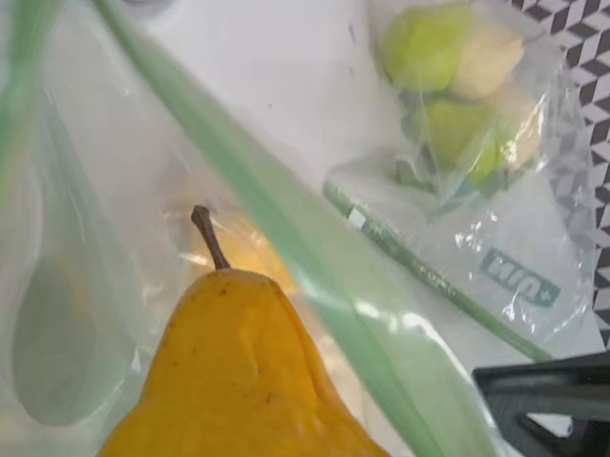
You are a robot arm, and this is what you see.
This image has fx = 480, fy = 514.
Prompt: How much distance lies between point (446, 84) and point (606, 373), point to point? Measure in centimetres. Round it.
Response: Taking depth into account, point (446, 84) and point (606, 373) are 26 centimetres apart.

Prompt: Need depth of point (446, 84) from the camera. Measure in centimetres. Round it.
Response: From the viewpoint of this photo, point (446, 84) is 46 centimetres away.

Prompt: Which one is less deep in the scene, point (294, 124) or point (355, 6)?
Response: Comparing point (294, 124) and point (355, 6), the smaller distance from the camera belongs to point (294, 124).

